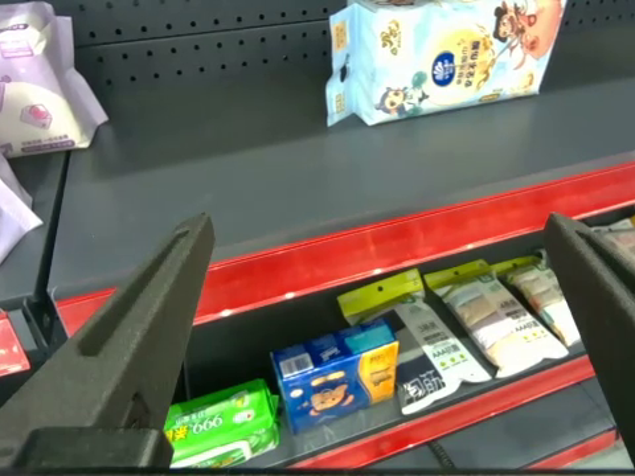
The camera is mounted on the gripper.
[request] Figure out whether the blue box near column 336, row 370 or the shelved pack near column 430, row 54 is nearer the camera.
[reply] That's the shelved pack.
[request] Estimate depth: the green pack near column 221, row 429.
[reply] 533 millimetres from the camera.
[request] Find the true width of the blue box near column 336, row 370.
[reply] Roughly 157 millimetres.
